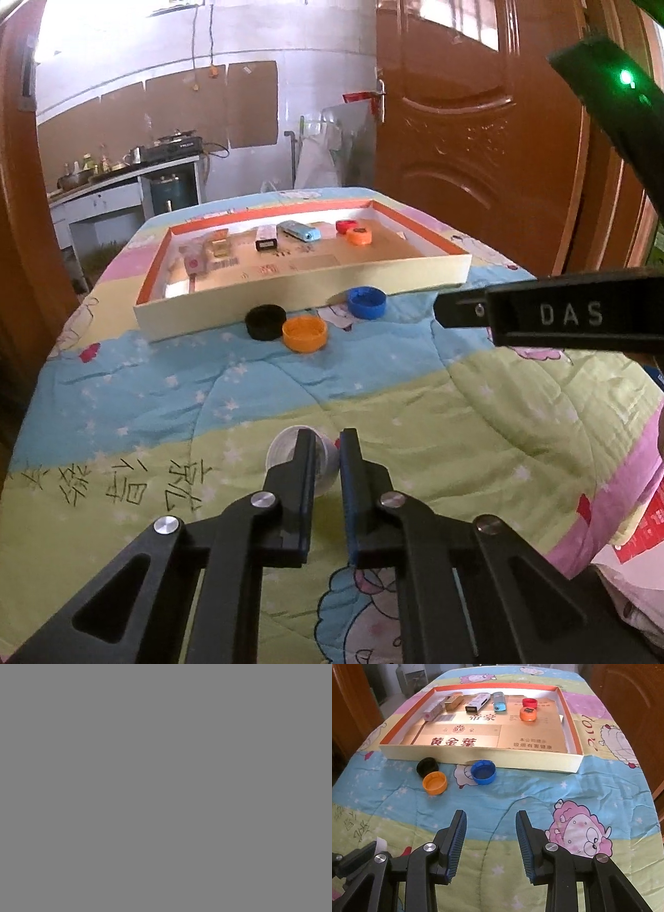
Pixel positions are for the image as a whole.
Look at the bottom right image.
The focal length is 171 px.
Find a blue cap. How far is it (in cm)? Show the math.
Location: (483, 771)
Edges: (470, 772), (495, 772)
Apparent span = 495 − 470 = 25 px
True span ≈ 3.1 cm
Distance = focal length × true span ÷ apparent span = 171 × 3.1 ÷ 25 = 21.2 cm
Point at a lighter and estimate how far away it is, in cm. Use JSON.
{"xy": [498, 702], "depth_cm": 31.3}
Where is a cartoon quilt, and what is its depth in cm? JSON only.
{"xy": [578, 803], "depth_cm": 17.7}
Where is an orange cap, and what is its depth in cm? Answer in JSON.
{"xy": [528, 714], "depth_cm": 27.2}
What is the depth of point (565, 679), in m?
0.469
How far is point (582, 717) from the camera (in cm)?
29.8
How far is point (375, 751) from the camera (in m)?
0.272
